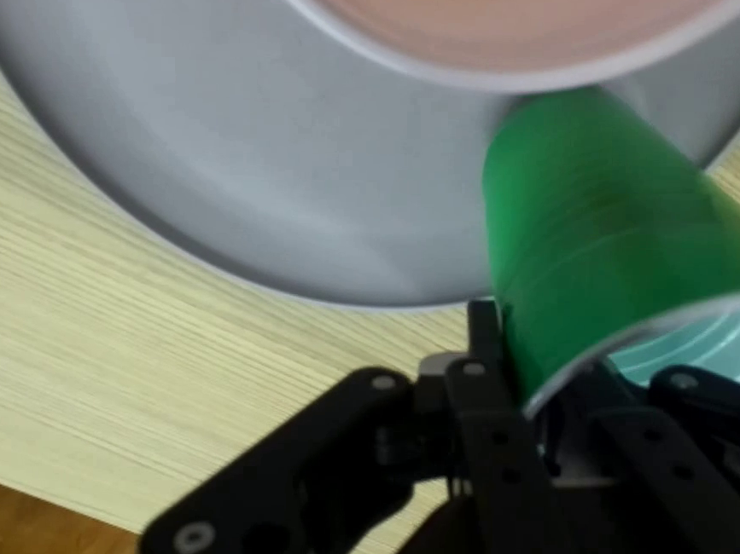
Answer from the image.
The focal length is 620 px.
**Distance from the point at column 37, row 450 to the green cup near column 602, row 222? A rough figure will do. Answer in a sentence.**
As the crow flies, the green cup near column 602, row 222 to the point at column 37, row 450 is 0.40 m.

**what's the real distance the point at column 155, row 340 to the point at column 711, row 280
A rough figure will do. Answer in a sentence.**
The Euclidean distance from the point at column 155, row 340 to the point at column 711, row 280 measures 0.28 m.

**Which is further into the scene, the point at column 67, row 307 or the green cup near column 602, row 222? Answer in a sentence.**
Given the point at column 67, row 307 and the green cup near column 602, row 222, the farther one from the lens is the point at column 67, row 307.

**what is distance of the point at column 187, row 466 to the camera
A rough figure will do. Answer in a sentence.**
The point at column 187, row 466 lies at roughly 0.40 m from the camera.

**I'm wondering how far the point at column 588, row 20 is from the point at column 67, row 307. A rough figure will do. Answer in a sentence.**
Taking depth into account, the point at column 67, row 307 and the point at column 588, row 20 are 0.30 m apart.

